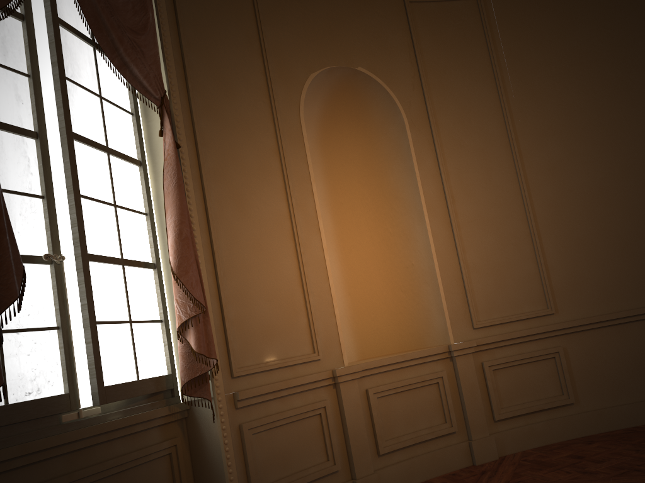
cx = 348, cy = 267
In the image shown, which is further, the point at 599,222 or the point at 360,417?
the point at 599,222

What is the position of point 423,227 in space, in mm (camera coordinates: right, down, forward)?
(593, -310, 4398)

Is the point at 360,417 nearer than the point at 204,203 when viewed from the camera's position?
No

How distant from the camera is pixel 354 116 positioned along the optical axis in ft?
15.4

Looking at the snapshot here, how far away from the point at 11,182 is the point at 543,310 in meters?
3.70

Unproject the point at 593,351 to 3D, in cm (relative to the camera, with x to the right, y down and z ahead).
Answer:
(195, 67, 445)

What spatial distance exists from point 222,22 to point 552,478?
11.9 ft

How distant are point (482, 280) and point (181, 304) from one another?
2.42 metres

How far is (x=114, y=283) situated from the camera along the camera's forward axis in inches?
112

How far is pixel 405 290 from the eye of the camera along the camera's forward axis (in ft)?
14.9

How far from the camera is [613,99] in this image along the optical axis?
467cm

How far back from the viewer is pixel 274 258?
361 cm

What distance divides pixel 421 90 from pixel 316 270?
186 cm

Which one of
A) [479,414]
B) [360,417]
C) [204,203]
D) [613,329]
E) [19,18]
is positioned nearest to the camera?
[19,18]

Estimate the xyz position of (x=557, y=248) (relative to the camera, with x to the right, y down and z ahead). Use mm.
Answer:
(1702, -156, 4553)

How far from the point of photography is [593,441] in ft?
13.6

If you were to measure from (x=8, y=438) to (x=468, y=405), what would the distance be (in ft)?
9.75

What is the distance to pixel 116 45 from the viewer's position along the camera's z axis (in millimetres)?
3014

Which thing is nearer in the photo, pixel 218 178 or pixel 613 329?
pixel 218 178

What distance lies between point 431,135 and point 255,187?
166cm

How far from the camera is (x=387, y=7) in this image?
4.62 meters

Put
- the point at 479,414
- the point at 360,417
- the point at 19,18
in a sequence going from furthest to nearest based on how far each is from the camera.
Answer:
the point at 479,414
the point at 360,417
the point at 19,18

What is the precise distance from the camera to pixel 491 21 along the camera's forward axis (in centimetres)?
480
